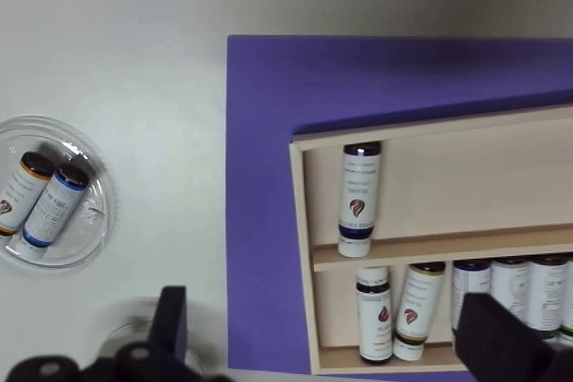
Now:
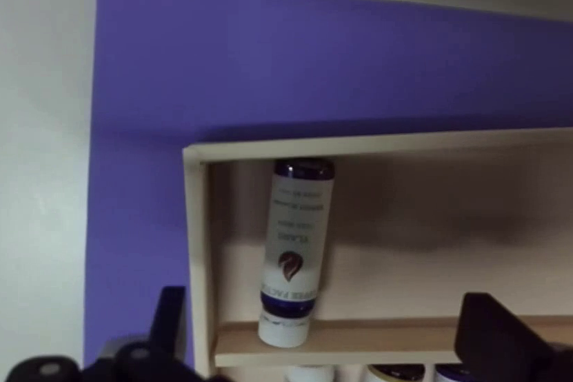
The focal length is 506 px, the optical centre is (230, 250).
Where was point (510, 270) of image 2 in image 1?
[501, 198]
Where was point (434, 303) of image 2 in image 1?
[450, 224]
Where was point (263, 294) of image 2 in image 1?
[340, 226]
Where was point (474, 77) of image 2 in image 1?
[471, 77]
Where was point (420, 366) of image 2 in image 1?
[443, 262]
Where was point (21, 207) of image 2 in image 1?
[184, 183]
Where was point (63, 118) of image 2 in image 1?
[208, 126]
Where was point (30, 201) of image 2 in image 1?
[189, 179]
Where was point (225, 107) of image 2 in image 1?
[310, 111]
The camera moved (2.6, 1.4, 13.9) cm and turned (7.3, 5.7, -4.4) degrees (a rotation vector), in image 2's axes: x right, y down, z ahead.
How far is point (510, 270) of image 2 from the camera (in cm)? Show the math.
Match in image 1: (501, 198)
Lens distortion: small
Without the rotation = (501, 198) rotated by (-7.3, -5.7, 4.4) degrees = (439, 282)
Disparity in x = 439 - 510 = -71 px
Pixels from centre = 439 - 230 = 209 px
Depth = (focal length * move right - pixels from centre * move ahead) / disparity = (506 * 2.6 - 209 * 13.9) / (-71) = (1315.6 - 2905.1) / (-71) = -1589.5 / (-71) = 22.4 cm
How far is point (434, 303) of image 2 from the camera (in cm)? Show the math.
Match in image 1: (450, 224)
Lens distortion: small
Without the rotation = (450, 224) rotated by (-7.3, -5.7, 4.4) degrees = (392, 303)
Disparity in x = 392 - 434 = -42 px
Pixels from centre = 392 - 230 = 162 px
Depth = (focal length * move right - pixels from centre * move ahead) / disparity = (506 * 2.6 - 162 * 13.9) / (-42) = (1315.6 - 2251.8) / (-42) = -936.2 / (-42) = 22.3 cm
